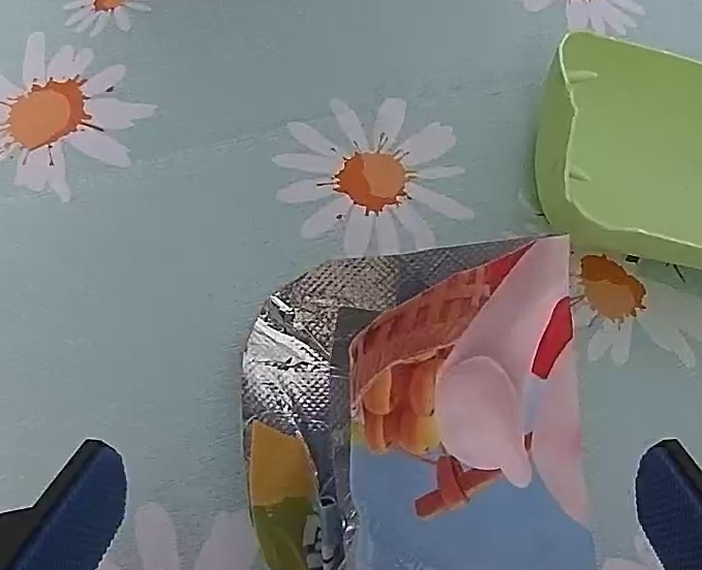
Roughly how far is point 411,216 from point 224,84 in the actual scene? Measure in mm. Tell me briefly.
Measured in 3D, the distance from point 411,216 to point 224,84 is 71mm.
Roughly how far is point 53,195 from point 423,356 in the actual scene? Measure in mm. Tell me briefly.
Measured in 3D, the distance from point 53,195 to point 423,356 is 115mm.
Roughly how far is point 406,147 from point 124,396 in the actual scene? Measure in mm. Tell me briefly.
Measured in 3D, the distance from point 406,147 to point 124,396 is 105mm.
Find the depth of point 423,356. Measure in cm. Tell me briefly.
The estimated depth of point 423,356 from the camera is 12.2cm.
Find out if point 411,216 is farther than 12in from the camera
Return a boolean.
False
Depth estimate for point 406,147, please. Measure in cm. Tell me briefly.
Point 406,147 sits 18.4cm from the camera.
